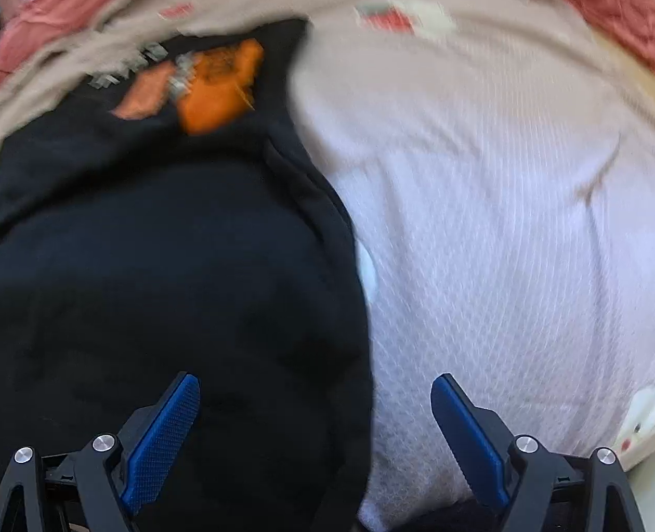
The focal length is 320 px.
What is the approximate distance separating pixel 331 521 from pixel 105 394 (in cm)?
12.4

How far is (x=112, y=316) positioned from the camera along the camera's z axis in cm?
12.9

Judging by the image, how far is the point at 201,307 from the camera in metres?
0.128

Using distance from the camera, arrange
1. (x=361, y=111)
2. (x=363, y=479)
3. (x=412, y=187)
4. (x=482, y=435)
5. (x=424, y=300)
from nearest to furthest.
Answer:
(x=482, y=435)
(x=363, y=479)
(x=424, y=300)
(x=412, y=187)
(x=361, y=111)

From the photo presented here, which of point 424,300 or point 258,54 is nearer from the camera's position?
point 424,300

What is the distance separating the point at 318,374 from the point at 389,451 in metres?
0.049

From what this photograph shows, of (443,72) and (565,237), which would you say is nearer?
(565,237)

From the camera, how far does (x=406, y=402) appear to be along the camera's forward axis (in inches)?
4.96

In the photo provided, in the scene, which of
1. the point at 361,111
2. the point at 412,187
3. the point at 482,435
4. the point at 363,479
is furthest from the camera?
the point at 361,111

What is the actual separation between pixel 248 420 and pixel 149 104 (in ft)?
0.799

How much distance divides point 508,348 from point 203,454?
0.481ft

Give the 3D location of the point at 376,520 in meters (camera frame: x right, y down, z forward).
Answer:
(0.024, 0.116, 0.111)

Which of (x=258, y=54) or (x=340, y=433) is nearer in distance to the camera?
(x=340, y=433)

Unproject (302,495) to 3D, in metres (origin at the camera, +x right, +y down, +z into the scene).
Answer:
(-0.010, 0.097, 0.110)

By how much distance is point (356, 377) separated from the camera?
117 millimetres

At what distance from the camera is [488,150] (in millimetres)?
171

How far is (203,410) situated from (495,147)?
217 millimetres

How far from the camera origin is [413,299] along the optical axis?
5.52 inches

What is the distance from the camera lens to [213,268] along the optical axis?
0.136 m

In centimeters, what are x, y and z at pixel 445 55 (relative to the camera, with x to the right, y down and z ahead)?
(10.1, -18.0, 21.3)

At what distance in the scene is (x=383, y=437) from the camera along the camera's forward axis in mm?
122

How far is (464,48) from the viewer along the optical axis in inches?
8.52

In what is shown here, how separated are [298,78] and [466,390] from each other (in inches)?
9.03
